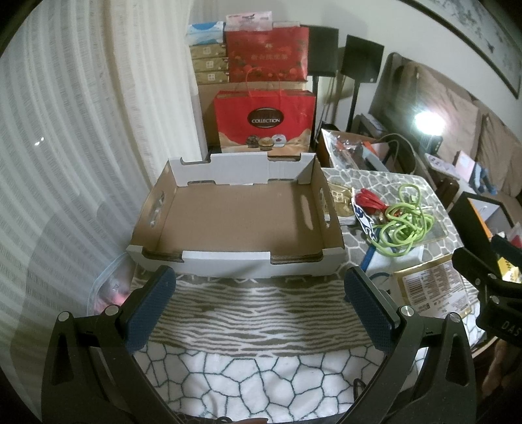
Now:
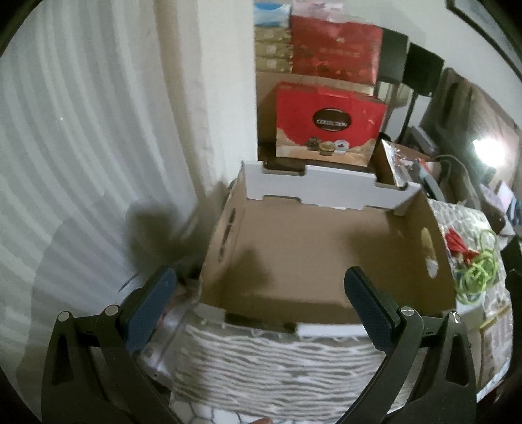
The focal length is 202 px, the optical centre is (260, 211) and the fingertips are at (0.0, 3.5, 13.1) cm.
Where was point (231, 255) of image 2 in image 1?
[162, 226]
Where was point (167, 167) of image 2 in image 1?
[123, 171]
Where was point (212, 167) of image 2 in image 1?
[154, 167]
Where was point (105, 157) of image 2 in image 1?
[79, 166]
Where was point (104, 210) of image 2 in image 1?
[80, 208]
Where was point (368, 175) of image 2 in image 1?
[262, 153]
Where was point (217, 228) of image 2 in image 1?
[144, 204]
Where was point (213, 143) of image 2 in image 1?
[152, 150]
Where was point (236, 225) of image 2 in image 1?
[165, 205]
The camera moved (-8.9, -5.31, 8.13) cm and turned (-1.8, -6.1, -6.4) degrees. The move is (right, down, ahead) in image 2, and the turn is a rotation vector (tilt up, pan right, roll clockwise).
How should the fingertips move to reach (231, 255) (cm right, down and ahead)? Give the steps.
Match in image 1: (162, 226)
Lens distortion: small
Without the rotation = (162, 226) rotated by (1.8, 6.1, 6.4) degrees = (187, 210)
Parallax in y = 210 - 255 = -45 px
Pixels from centre = 210 - 211 = -1 px
Depth = (focal length * move down - pixels from centre * move ahead) / parallax = (202 * (-5.31) - (-1) * 8.13) / (-45) = (-1072.62 - (-8.13)) / (-45) = -1064.49 / (-45) = 23.7 cm
Right of the camera: about -3.4 cm
Down from the camera: about 5.4 cm
From the fingertips = (right, down, depth) - fingertips = (-3.4, 5.4, 23.7) - (0.0, 3.5, 13.1) = (-3.4, 1.9, 10.6) cm
Between the fingers? no
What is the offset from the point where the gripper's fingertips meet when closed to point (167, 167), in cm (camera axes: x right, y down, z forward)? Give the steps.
Match in image 1: (123, 171)
Lens distortion: too large to triangulate
Depth by eye: about 28.2 cm
Right of the camera: about -14.3 cm
Down from the camera: about -6.7 cm
From the fingertips = (right, down, depth) - fingertips = (-14.3, -6.7, 28.2) - (0.0, 3.5, 13.1) = (-14.3, -10.2, 15.1) cm
Between the fingers? no
